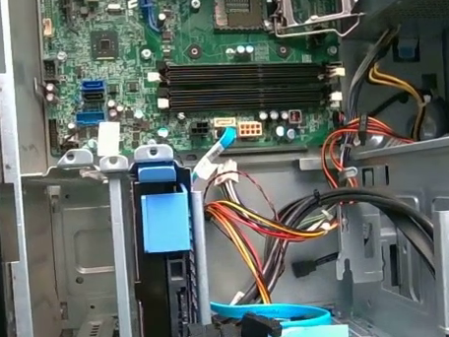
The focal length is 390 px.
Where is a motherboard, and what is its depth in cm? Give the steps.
Location: (159, 42)
Opposite edges: (44, 55), (337, 49)
Size in pixels = √((337 - 44)² + (55 - 49)²) = 293 px
Real size ≈ 23.9 cm
Depth = focal length · real size / size in pixels = 390 · 23.9 / 293 = 31.8 cm
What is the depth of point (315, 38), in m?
0.319
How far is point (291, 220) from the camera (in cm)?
28.6
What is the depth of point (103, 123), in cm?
25.2
